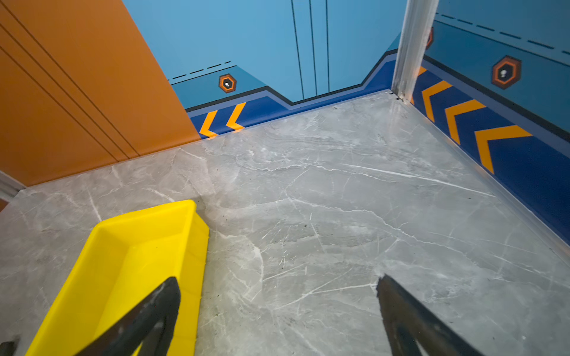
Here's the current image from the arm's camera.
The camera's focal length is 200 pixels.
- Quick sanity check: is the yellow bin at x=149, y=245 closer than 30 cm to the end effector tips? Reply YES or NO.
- NO.
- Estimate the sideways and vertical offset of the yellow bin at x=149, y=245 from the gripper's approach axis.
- 23.6 cm to the left, then 19.5 cm down.
